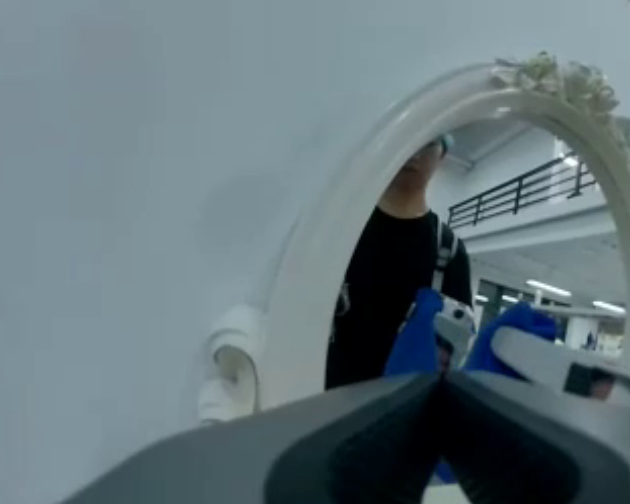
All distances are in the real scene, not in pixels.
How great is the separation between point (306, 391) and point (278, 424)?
0.580ft

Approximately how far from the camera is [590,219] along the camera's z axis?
224.8cm

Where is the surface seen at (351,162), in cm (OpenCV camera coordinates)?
(2.8, -7.5, 25.3)

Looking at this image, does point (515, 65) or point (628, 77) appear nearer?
point (515, 65)

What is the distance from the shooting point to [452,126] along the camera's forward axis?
269mm

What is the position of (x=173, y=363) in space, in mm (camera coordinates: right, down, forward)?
(-118, 89, 257)

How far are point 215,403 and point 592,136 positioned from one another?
528 millimetres

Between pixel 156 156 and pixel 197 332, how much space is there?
14.7cm

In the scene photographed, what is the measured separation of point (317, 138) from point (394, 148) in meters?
0.068

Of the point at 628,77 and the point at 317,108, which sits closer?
the point at 317,108

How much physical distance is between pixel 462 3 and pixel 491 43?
0.230 ft

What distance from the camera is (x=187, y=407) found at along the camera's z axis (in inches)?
10.06

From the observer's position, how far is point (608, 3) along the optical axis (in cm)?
33.1

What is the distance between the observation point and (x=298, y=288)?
0.249m

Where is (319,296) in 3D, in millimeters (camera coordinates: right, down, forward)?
(3, 35, 250)

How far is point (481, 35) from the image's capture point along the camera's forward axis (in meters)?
0.273

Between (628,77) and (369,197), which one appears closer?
(369,197)

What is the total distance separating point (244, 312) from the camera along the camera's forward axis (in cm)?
25.9

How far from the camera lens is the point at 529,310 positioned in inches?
6.93

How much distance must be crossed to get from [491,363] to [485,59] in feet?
1.054

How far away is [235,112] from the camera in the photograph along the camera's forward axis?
0.264m
